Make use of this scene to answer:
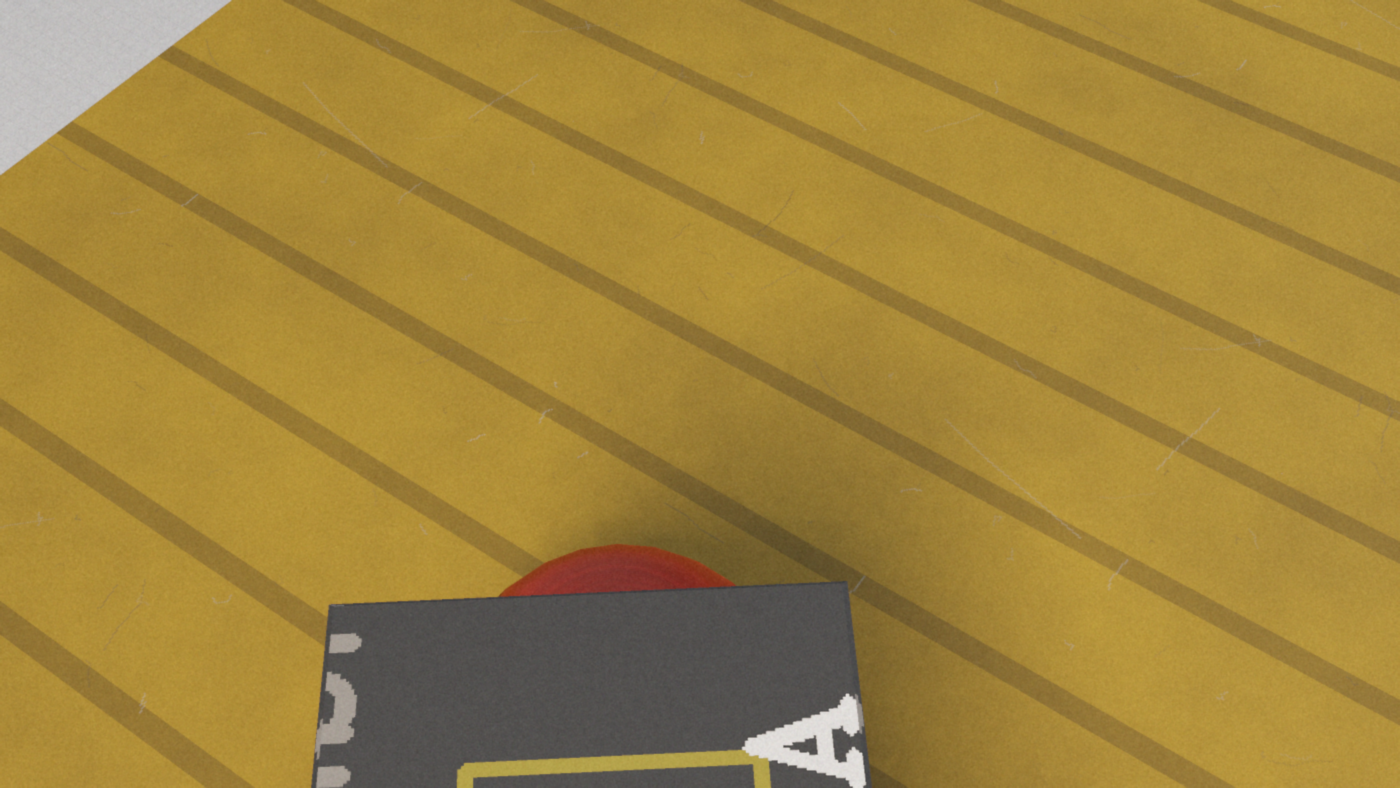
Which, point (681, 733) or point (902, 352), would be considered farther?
point (902, 352)

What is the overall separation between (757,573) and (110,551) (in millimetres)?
157

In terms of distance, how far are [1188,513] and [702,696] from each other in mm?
243

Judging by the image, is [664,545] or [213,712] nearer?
[213,712]

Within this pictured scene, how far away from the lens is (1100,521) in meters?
0.410

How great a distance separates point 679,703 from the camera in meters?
0.200

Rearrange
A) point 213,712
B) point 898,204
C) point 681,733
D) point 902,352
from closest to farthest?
point 681,733
point 213,712
point 902,352
point 898,204

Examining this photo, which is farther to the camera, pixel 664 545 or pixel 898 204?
pixel 898 204

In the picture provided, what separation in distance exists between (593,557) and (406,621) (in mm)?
129

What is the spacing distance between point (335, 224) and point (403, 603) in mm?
281

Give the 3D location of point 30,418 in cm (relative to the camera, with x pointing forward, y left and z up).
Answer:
(43.1, 17.2, -0.6)

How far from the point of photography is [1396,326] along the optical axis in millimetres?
447

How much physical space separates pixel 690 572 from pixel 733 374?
113 mm

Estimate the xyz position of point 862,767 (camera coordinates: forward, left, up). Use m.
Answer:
(0.195, -0.019, -0.043)

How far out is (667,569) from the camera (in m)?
0.332

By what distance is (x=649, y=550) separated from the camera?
0.340 metres

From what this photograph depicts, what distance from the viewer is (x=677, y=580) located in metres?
0.330

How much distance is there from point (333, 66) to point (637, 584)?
0.824ft

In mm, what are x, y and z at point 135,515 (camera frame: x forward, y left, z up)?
(413, 139, -30)

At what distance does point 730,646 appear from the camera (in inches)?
8.05

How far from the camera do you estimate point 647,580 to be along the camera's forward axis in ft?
1.073

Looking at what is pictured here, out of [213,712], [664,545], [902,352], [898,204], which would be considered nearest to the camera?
[213,712]

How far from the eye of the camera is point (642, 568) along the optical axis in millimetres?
331
